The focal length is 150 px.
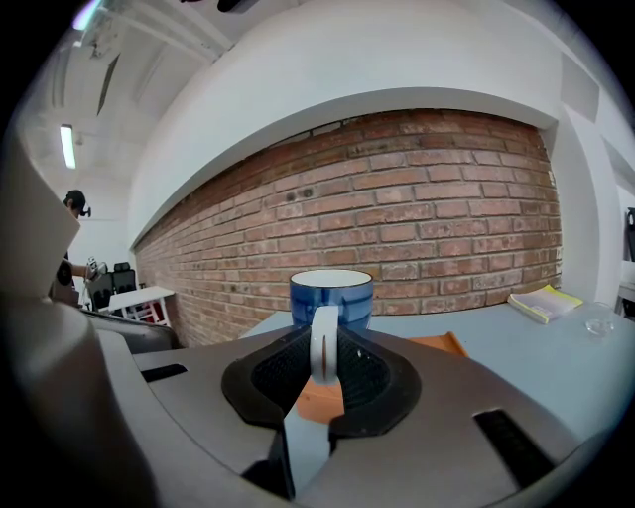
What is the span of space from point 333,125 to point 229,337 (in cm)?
116.1

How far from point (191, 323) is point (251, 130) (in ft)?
4.516

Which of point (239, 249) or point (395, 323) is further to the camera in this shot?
point (239, 249)

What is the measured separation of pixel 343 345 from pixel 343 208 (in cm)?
43.0

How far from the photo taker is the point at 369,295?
0.122 meters

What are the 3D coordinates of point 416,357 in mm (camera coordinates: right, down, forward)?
(48, 53, 60)

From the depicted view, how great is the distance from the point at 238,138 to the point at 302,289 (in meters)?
0.616

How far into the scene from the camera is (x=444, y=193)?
1.169ft

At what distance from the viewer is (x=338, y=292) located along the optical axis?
11.4 cm

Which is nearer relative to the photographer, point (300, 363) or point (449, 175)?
point (300, 363)

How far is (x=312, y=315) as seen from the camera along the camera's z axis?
114 mm

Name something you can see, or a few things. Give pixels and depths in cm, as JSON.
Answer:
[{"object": "brick wall", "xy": [418, 208], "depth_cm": 38.9}, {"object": "cup", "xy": [330, 295], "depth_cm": 11.3}]

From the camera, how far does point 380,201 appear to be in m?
0.425

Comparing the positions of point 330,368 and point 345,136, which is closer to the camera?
point 330,368

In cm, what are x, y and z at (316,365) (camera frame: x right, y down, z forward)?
(-0.4, 8.0, 9.2)

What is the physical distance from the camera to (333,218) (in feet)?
1.566

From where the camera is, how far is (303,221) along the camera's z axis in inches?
20.24

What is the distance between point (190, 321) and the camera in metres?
0.918
